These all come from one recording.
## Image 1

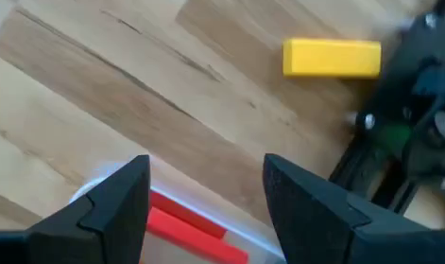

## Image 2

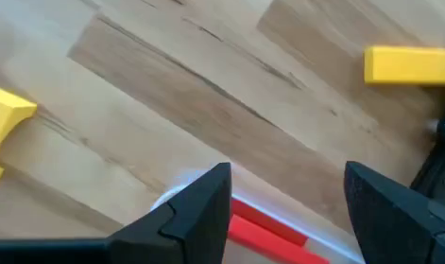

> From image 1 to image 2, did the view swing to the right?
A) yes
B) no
B) no
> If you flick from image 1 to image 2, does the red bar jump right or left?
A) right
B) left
A) right
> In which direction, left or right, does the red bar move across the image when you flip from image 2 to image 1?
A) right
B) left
B) left
